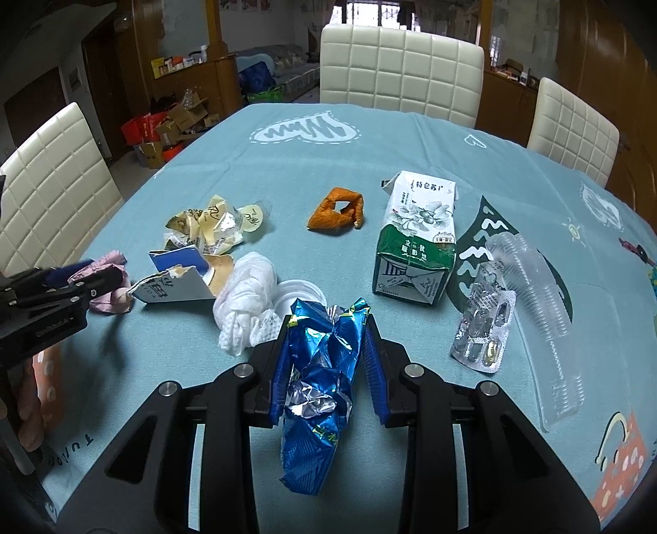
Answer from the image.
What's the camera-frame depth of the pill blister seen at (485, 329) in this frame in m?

Estimated at 0.121 m.

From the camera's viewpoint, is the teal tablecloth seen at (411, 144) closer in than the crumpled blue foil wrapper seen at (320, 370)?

No.

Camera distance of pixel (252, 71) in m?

1.947 m or so.

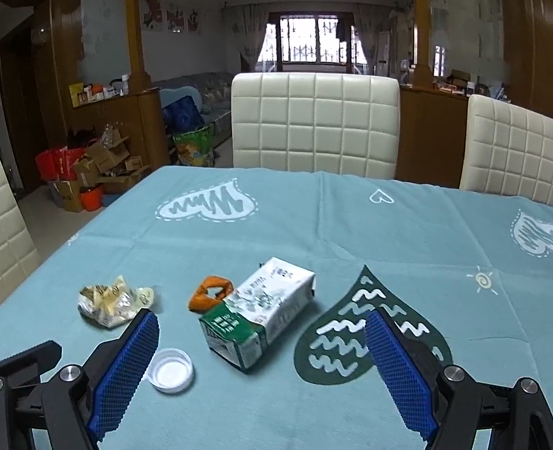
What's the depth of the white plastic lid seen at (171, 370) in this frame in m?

Estimated at 0.219 m.

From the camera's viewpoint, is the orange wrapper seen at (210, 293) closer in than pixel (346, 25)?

Yes.

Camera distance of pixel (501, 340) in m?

0.224 m or so.

